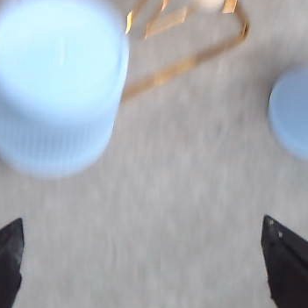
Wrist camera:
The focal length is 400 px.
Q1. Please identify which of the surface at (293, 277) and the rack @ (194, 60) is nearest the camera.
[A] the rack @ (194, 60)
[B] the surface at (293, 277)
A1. B

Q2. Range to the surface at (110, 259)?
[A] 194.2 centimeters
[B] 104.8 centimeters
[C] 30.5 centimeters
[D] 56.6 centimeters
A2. C

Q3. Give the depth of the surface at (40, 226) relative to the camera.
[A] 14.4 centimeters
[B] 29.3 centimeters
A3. B

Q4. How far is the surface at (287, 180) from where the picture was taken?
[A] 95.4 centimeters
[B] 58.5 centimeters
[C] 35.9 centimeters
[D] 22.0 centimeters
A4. C

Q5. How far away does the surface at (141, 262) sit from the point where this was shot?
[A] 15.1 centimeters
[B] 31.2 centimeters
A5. B

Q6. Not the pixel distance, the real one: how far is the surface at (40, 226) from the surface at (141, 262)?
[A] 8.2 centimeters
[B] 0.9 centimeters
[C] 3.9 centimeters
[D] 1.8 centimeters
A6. A

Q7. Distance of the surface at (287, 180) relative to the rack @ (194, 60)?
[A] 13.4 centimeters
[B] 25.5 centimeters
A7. A

